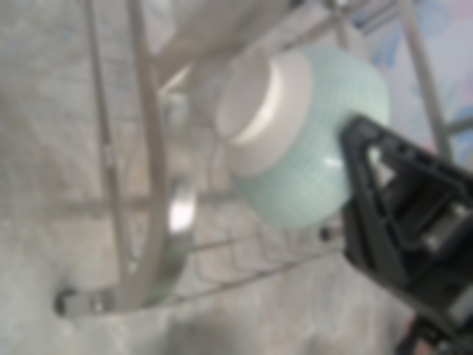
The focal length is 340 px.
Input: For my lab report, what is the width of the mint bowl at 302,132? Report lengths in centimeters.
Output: 7.9
